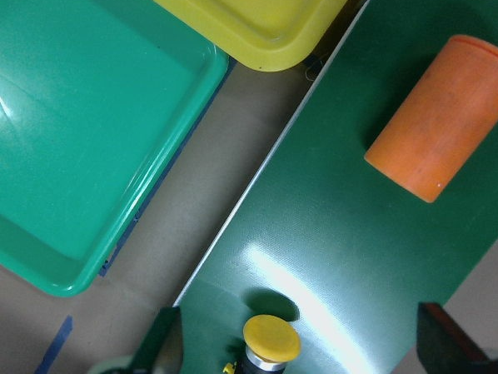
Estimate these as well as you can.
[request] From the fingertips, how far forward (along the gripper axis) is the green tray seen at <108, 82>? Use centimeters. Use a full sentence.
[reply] For the fingertips to be even with the green tray seen at <108, 82>, the arm must advance 15.6 centimeters.
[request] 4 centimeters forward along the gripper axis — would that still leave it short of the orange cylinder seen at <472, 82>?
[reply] Yep
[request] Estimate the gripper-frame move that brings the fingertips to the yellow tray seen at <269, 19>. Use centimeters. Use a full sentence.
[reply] The hand-frame displacement from the fingertips to the yellow tray seen at <269, 19> is 1.1 centimeters left, 15.8 centimeters up and 14.7 centimeters forward.
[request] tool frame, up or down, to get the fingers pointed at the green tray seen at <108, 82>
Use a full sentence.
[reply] For pointing at the green tray seen at <108, 82>, the required vertical shift in gripper coordinates is up.
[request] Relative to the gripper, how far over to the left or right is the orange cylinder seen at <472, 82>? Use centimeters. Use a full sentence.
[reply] The horizontal offset in the image from the tool tip to the orange cylinder seen at <472, 82> is 9.3 centimeters right.
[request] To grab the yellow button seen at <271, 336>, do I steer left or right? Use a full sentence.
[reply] The side of the gripper that the yellow button seen at <271, 336> is on is the left.
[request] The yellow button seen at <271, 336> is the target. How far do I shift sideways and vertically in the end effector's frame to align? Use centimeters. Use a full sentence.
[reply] In the end effector's frame, pointing the fingers straight at the yellow button seen at <271, 336> calls for a shift of 1.0 centimeters left and 5.7 centimeters down.
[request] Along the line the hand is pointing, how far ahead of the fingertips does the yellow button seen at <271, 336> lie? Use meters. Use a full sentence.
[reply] Along the tool axis, the yellow button seen at <271, 336> sits beyond the tool tip by 0.084 meters.
